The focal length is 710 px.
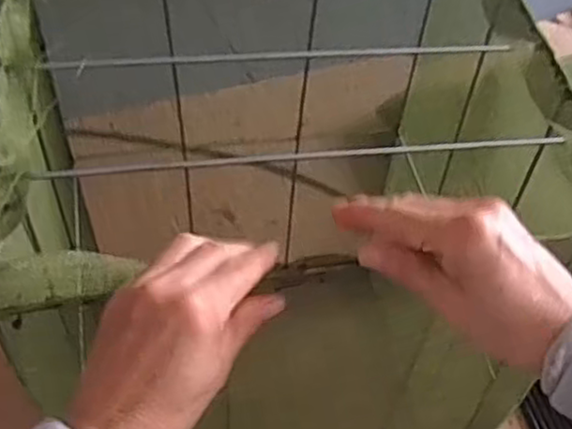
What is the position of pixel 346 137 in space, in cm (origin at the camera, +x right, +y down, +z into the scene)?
(11.1, -13.4, 129.7)

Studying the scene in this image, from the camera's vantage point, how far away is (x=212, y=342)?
1.092ft

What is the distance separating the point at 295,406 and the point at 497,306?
55.1cm

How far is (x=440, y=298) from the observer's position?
1.148ft

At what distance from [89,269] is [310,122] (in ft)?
3.091

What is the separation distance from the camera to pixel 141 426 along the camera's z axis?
0.319m

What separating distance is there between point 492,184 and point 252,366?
1.184ft

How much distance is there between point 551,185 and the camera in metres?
0.570

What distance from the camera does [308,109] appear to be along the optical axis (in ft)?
4.228

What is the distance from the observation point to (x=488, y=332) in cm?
33.7

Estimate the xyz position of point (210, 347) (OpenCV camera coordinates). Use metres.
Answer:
(-0.036, 0.064, 0.333)

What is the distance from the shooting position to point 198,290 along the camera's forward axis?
1.100ft

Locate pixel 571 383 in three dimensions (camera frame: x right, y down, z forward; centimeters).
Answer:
(13.2, 7.9, 31.5)

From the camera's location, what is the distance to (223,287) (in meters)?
0.348

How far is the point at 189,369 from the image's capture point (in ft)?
1.077
